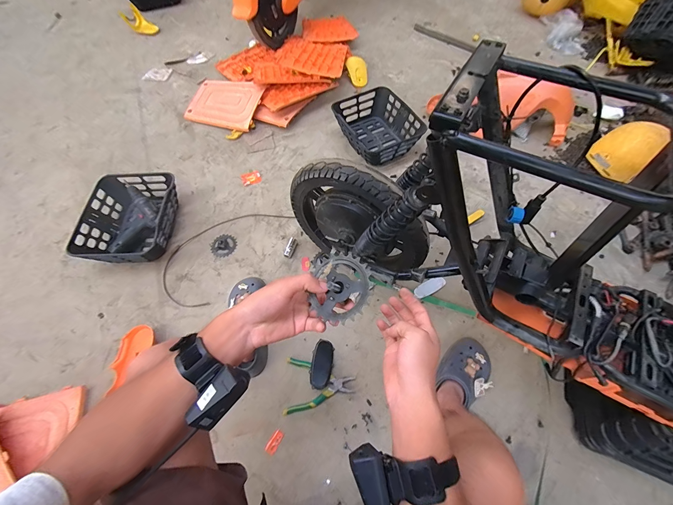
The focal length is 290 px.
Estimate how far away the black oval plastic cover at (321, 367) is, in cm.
78.1
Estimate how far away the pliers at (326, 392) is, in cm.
75.8
